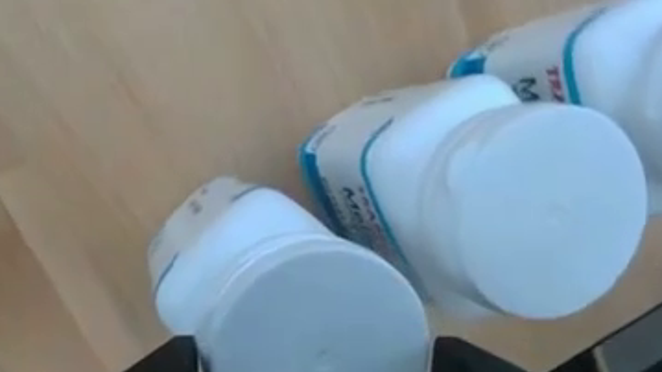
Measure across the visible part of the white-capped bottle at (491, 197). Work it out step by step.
Real size: about 8.0 cm
Endpoints: (316, 197), (646, 197)
Size in the image = 646 - 316 = 330 px
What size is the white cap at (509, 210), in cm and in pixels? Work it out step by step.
Real size: about 4.2 cm
Endpoints: (425, 210), (646, 210)
Size in the image = 646 - 425 = 221 px
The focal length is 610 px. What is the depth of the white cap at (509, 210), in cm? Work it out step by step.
Depth = focal length * real size / size in the image = 610 * 4.2 / 221 = 11.6 cm
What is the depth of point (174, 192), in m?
0.170
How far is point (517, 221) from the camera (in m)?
0.107
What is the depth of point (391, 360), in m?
0.103
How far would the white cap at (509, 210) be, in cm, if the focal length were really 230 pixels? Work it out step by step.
Depth = focal length * real size / size in the image = 230 * 4.2 / 221 = 4.4 cm
